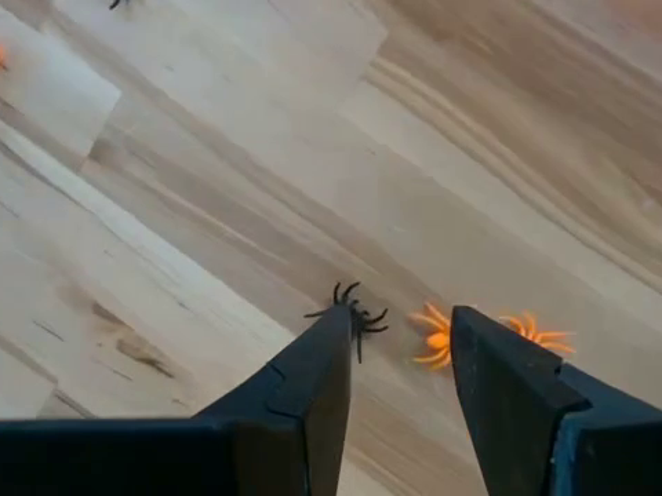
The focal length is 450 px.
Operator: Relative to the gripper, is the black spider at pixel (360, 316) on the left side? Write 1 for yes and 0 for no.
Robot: 1
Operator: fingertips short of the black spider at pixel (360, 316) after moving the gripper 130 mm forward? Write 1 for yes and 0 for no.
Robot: 0
